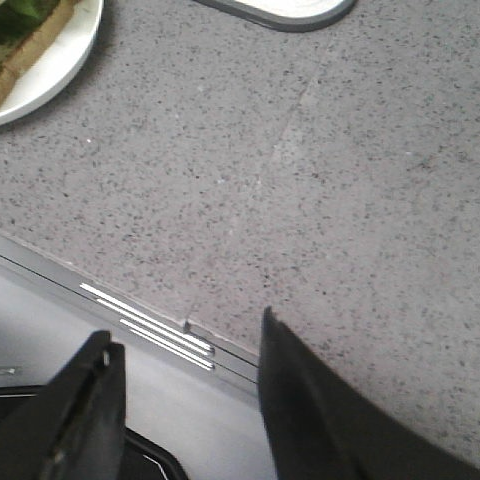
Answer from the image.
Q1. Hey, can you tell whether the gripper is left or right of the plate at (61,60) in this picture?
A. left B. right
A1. B.

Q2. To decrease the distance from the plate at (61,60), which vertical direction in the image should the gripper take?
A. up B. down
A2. A.

